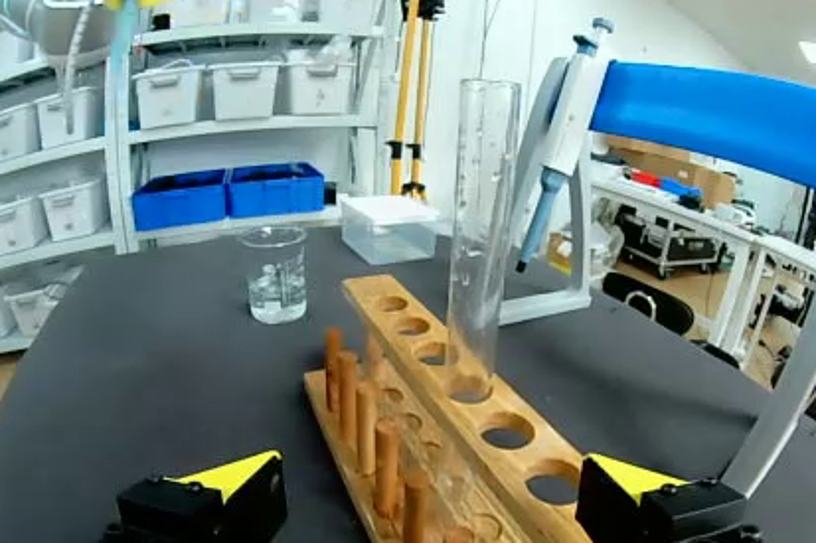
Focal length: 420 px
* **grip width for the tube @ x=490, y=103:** 2 cm
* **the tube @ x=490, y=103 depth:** 12 cm
